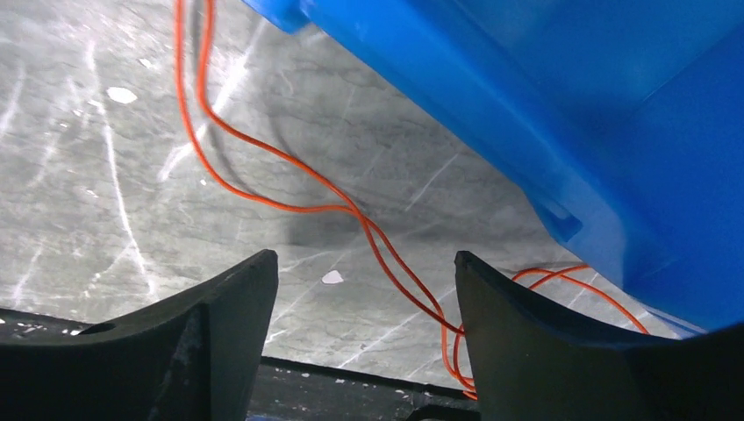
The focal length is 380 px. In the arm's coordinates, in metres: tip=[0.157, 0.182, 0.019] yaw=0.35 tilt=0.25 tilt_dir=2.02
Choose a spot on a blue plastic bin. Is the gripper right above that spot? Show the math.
Blue plastic bin: pixel (584, 88)
Spot straight below the gripper: (366, 236)
Offset right in the picture ≈ 0.071 m
Offset up in the picture ≈ 0.063 m
Picture right, in the arm's axes = (cos(yaw), sin(yaw)) = (cos(0.35), sin(0.35)) = (0.939, 0.343)
Picture up, in the arm's axes = (-sin(yaw), cos(yaw)) = (-0.343, 0.939)
Move = offset right × picture right + offset up × picture up = 0.071 × (0.939, 0.343) + 0.063 × (-0.343, 0.939) = (0.045, 0.084) m
Target = tip + move = (0.157, 0.182) + (0.045, 0.084) = (0.202, 0.266) m
Distance to move = √(0.045² + 0.084²) = 0.095 m
Lined up (within 0.02 m)? 0.095 ≥ 0.02, so no
